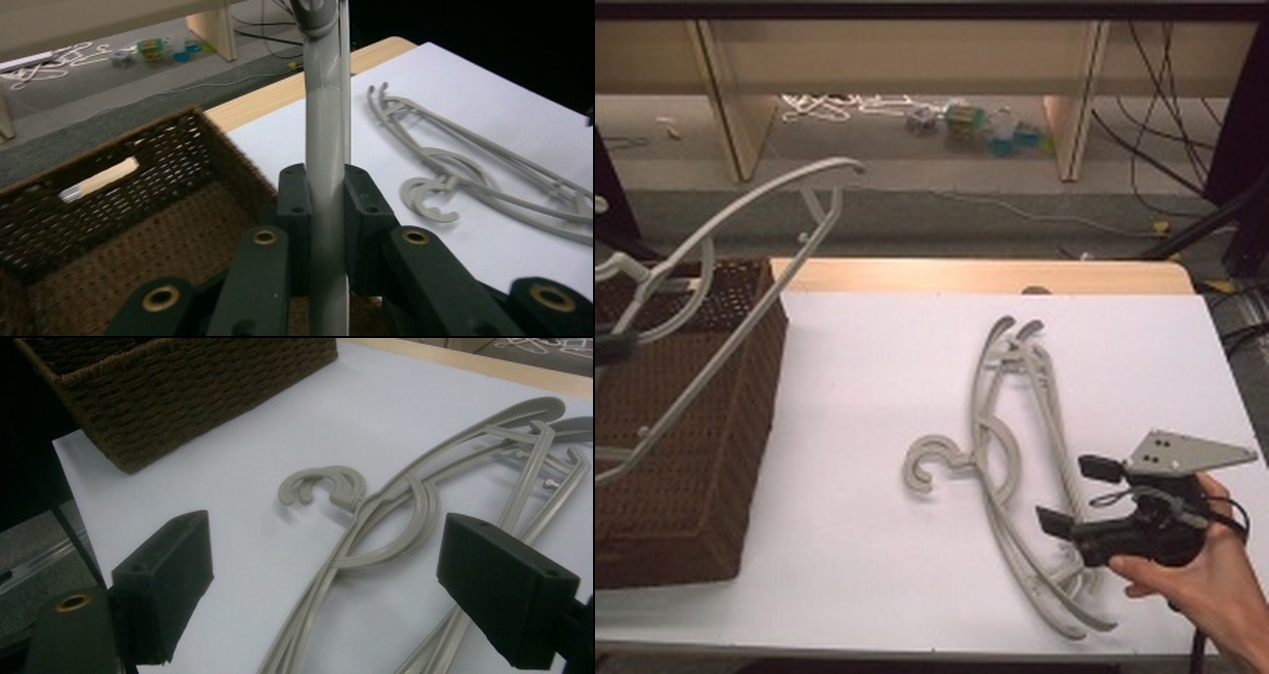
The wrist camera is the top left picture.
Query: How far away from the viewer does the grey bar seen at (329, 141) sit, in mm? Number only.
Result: 101
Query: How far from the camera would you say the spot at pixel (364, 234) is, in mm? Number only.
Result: 78
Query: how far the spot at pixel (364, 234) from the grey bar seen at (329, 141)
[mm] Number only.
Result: 36
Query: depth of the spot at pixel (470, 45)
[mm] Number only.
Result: 1109
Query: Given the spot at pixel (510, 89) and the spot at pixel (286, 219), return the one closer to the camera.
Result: spot at pixel (286, 219)
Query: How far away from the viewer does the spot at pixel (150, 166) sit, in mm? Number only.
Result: 370
